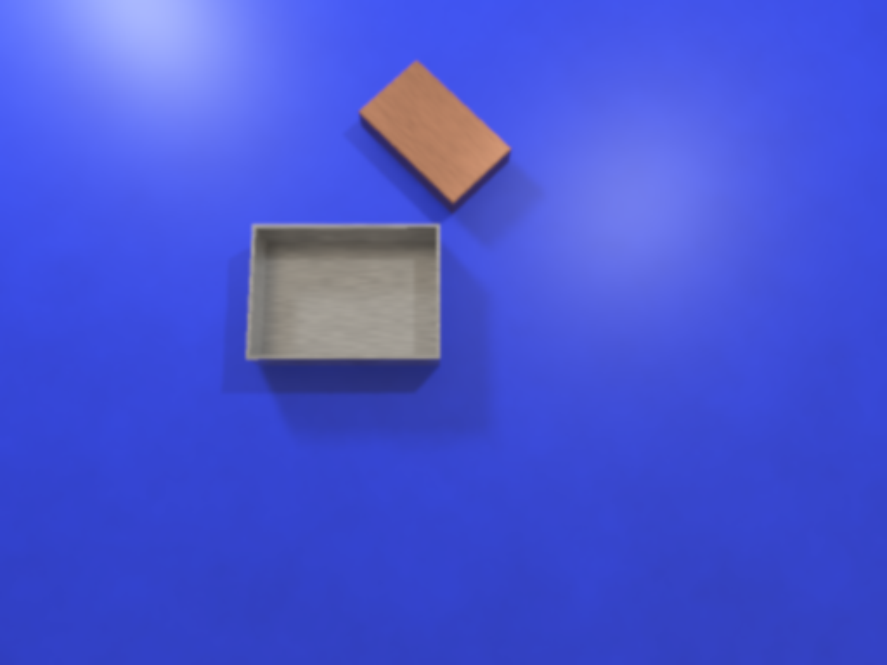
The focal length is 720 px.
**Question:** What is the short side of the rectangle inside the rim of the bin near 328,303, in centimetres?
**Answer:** 8.5 cm

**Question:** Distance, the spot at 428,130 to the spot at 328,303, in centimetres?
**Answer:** 13.7 cm

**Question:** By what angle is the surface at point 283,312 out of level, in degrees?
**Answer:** 0°

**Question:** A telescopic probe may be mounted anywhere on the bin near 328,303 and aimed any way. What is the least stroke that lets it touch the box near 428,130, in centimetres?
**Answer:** 2.0 cm

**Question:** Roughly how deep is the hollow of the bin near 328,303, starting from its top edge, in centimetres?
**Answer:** 3.0 cm

